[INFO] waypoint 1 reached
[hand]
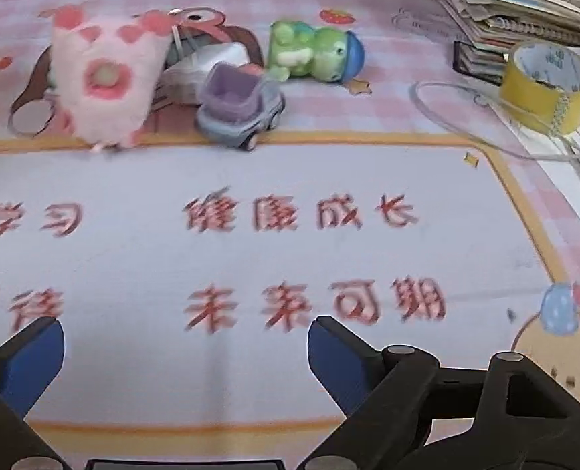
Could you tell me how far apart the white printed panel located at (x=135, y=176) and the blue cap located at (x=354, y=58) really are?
0.192 m.
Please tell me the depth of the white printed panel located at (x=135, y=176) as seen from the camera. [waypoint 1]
0.292 m.
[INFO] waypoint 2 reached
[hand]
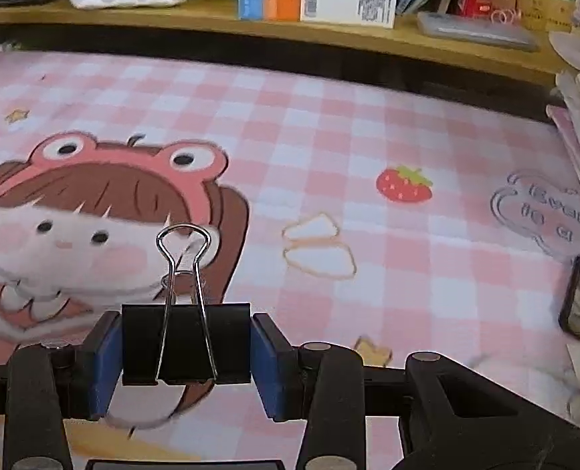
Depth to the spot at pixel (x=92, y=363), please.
0.092 m.
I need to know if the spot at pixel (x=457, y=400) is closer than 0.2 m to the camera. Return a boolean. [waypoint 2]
True
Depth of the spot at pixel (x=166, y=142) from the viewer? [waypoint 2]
0.336 m.
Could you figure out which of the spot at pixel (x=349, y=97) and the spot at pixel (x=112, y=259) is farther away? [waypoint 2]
The spot at pixel (x=349, y=97).
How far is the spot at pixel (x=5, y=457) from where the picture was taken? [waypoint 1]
0.054 m.
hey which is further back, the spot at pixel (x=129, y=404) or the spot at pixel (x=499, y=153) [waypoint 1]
The spot at pixel (x=499, y=153).
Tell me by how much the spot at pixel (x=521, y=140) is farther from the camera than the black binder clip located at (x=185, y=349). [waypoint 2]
0.254 m.
